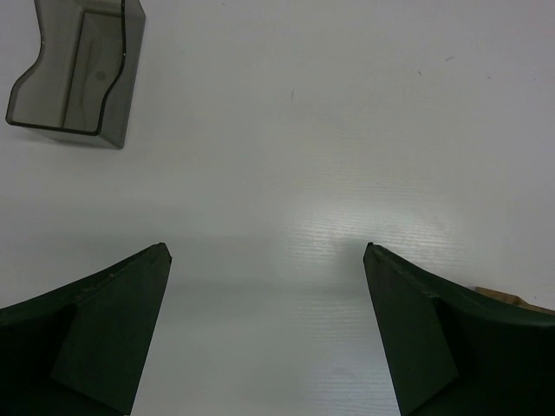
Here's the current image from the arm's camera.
please estimate depth for the point at (503,285) Answer: About 37.4 centimeters
If I'm looking through this camera, how far away is the point at (66,256)? Answer: About 34.2 centimeters
depth of the point at (237,395) Answer: About 34.4 centimeters
